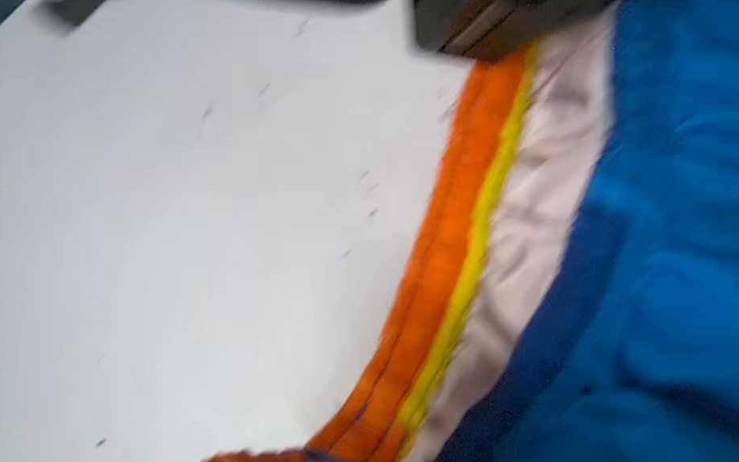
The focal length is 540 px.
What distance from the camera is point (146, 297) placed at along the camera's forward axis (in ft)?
0.898

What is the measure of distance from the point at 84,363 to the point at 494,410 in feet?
0.628

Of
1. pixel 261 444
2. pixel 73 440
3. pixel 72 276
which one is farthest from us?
pixel 72 276

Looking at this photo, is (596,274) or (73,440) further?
(73,440)

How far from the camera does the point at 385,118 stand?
25.0 cm

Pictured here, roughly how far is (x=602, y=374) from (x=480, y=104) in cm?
11.5

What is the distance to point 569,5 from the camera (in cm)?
15.0

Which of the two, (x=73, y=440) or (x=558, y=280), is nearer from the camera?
(x=558, y=280)

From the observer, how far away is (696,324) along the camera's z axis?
143mm

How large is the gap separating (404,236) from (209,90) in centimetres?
14.1

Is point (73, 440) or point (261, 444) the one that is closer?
point (261, 444)

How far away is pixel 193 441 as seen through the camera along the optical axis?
0.233 meters

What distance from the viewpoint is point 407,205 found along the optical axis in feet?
0.746

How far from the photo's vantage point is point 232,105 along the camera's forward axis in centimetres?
29.7

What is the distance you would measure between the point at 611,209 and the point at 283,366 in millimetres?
140

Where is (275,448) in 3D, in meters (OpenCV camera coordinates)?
(-0.033, 0.078, 0.215)

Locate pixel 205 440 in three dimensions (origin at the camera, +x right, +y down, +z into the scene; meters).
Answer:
(-0.061, 0.078, 0.231)

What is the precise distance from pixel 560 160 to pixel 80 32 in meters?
0.300

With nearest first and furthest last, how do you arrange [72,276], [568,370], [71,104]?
[568,370], [72,276], [71,104]

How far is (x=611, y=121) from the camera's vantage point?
18.6cm

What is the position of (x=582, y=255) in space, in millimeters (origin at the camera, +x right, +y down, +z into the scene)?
(73, 8, 174)

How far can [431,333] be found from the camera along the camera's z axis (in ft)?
0.648

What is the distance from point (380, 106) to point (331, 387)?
0.117m
